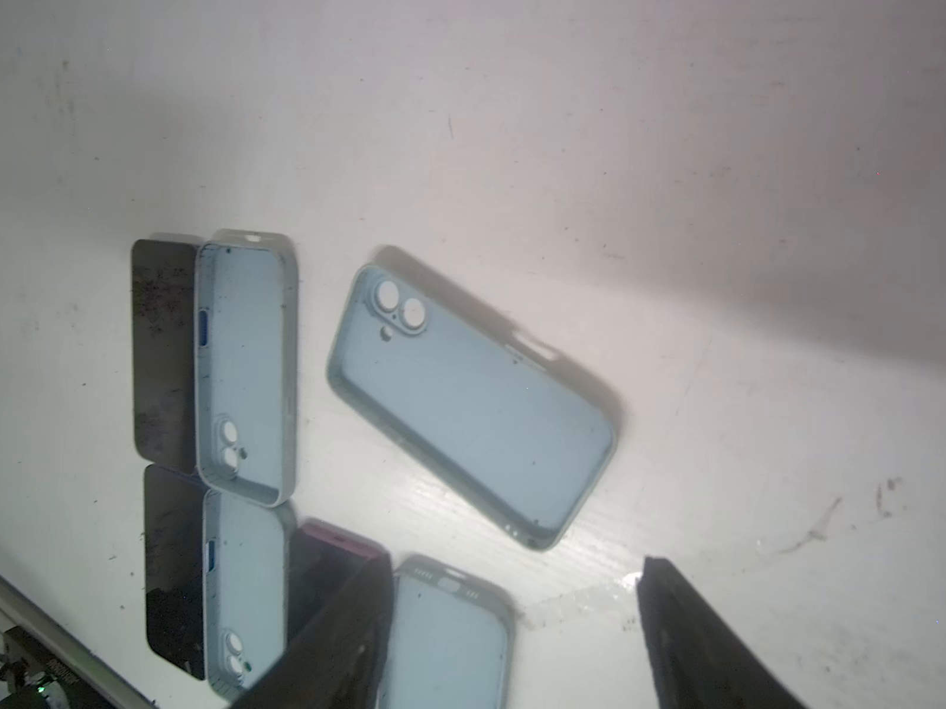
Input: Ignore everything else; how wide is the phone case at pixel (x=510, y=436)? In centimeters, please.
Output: around 7.6 cm
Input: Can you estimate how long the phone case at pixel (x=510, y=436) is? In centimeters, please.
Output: around 15.6 cm
